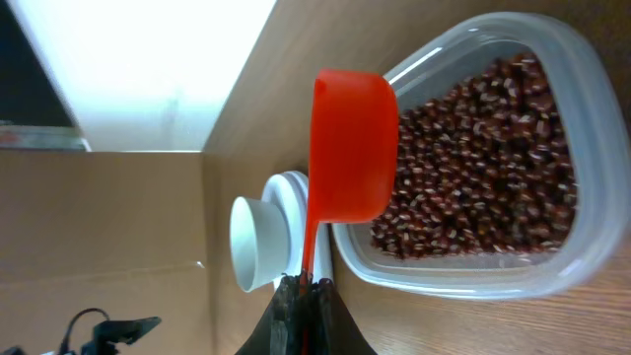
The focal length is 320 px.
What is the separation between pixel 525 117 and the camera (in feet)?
0.472

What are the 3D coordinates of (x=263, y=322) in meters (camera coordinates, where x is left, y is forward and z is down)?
(0.010, 0.066, 0.030)

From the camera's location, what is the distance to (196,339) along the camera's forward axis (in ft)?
3.543

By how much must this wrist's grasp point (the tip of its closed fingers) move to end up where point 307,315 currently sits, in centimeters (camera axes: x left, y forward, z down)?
(0.1, -1.7, -0.1)

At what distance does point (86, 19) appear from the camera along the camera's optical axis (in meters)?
0.528

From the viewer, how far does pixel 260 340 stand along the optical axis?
59 mm

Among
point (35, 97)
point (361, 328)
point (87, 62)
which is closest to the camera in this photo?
point (361, 328)

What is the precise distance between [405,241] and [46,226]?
1.183 metres

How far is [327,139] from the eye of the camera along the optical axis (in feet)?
0.326

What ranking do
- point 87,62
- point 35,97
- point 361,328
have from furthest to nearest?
point 35,97 > point 87,62 > point 361,328

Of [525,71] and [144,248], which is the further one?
[144,248]

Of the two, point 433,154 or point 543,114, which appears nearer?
point 543,114

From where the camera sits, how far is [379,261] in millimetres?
209

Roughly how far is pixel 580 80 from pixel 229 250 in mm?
826

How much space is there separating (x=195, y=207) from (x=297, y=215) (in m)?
0.899

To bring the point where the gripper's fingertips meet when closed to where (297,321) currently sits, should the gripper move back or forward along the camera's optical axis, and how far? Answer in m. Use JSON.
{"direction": "back", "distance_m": 0.023}

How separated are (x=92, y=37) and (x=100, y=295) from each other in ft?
2.621

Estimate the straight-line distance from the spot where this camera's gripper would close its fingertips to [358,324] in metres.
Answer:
0.274

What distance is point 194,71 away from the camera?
0.704 meters

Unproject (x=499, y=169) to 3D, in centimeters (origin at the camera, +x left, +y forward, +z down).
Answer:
(-9.2, 15.6, -0.4)

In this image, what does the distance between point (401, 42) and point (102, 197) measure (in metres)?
1.121

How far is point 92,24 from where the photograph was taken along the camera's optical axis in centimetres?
54.1

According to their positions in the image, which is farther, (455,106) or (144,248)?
(144,248)

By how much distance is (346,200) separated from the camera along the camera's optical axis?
102 millimetres

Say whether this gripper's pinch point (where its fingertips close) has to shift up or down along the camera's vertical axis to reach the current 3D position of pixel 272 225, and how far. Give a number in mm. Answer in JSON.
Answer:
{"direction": "down", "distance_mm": 23}

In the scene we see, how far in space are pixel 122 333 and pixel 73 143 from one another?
0.847 m

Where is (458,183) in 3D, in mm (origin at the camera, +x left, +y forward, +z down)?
(-80, 174, 4)
